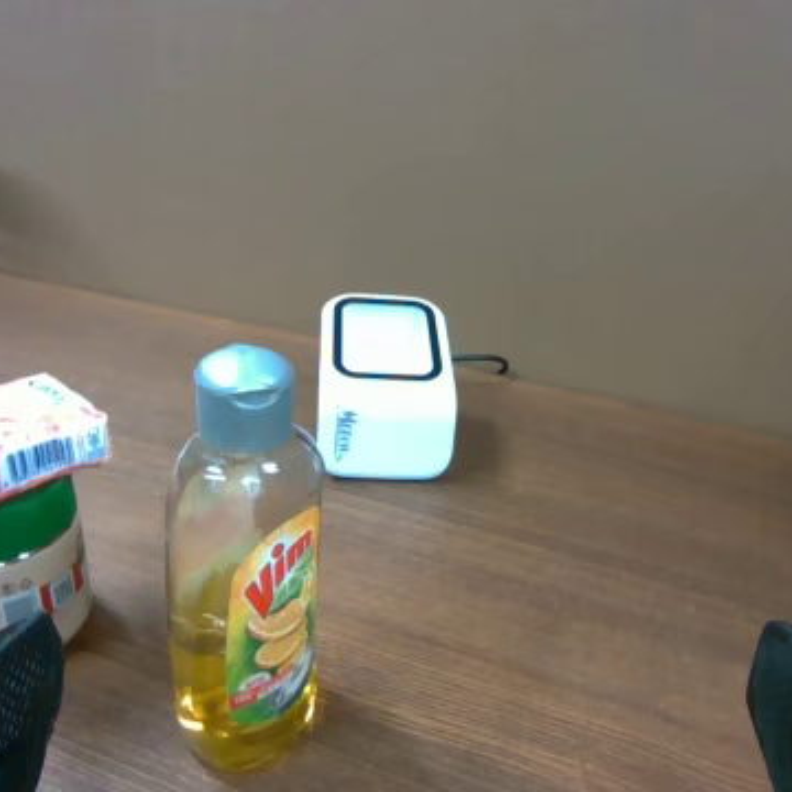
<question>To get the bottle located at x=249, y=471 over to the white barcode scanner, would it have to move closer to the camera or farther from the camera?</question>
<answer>Farther</answer>
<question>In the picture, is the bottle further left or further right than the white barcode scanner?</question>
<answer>Left</answer>
